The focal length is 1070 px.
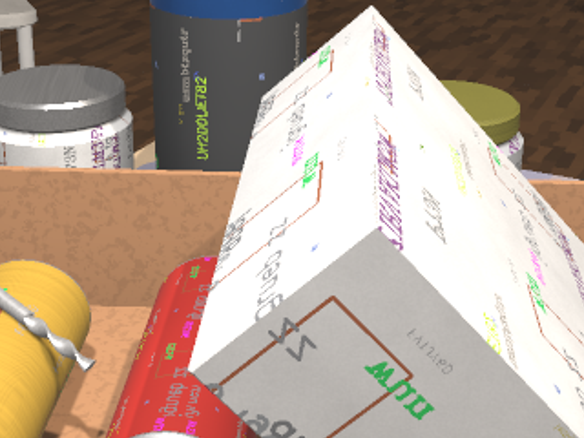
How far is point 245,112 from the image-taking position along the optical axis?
50.8 cm

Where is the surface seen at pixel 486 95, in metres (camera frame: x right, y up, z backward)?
(0.103, 0.065, -0.560)

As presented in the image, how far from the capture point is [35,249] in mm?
538

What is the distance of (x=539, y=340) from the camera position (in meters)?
0.304

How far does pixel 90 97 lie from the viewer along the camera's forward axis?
0.541 meters

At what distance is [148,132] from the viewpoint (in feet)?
9.274

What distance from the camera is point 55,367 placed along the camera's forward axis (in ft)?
1.444

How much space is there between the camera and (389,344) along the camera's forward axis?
26.7 centimetres

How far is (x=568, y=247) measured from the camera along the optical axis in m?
0.443

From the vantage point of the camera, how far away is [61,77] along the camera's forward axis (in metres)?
0.570
